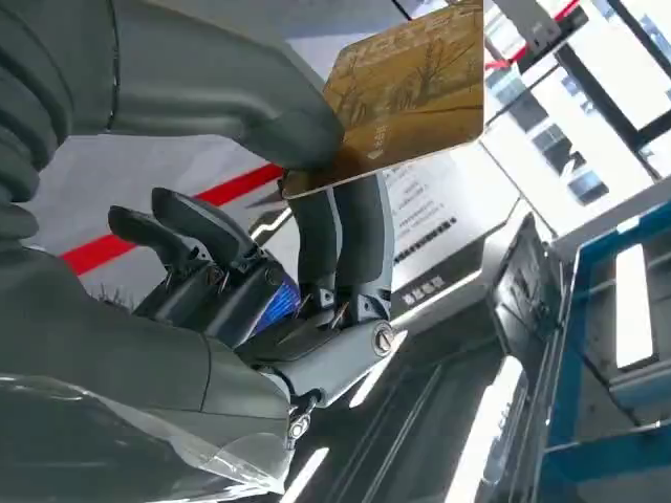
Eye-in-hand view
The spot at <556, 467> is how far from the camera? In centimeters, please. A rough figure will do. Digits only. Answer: 217
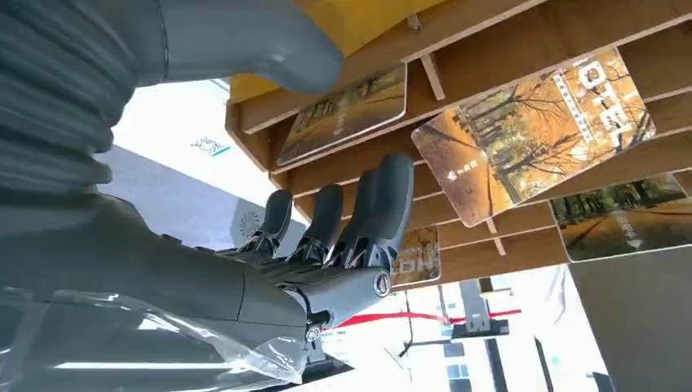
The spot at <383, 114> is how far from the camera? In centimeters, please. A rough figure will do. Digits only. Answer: 12
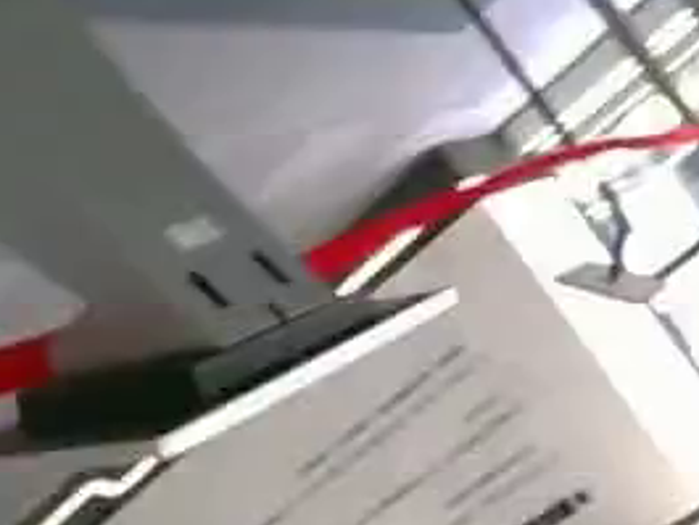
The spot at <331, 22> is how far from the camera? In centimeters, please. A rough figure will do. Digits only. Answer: 333
